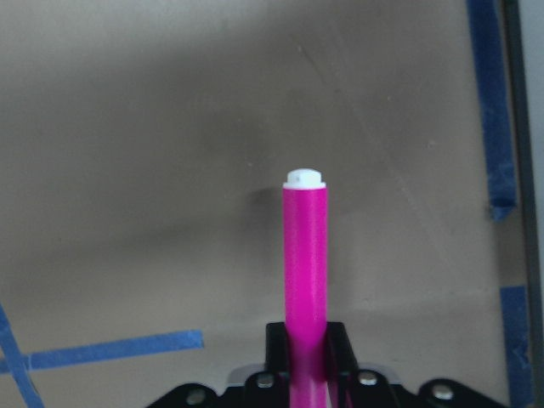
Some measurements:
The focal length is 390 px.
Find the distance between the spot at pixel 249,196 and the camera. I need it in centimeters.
About 16.5 centimeters.
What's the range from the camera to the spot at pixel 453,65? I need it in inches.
That's 5.6 inches.
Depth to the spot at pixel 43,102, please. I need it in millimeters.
About 165 millimeters from the camera.
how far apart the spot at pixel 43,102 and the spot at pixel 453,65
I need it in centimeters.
roughly 16.3 centimeters
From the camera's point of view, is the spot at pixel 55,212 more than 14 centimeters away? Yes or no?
Yes.
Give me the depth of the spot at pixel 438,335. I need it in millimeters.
That's 171 millimeters.
